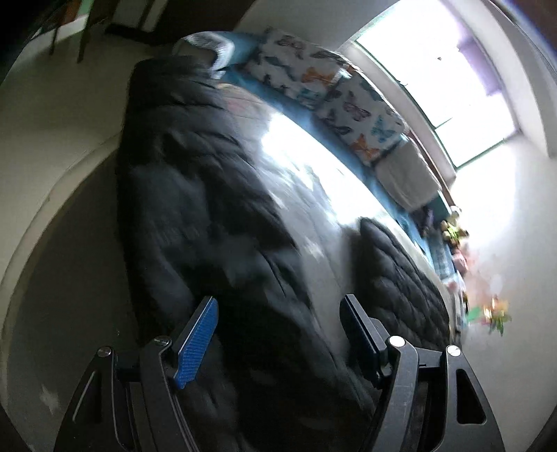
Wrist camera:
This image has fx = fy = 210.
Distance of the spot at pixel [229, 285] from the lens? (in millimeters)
roughly 142 mm
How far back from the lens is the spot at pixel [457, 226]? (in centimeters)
roughly 207.9 cm
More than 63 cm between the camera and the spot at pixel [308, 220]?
no
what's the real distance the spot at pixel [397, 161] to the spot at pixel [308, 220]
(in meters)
roughly 1.893 m
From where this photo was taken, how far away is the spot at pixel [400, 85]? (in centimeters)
roughly 189.8 cm
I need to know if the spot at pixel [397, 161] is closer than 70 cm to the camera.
no
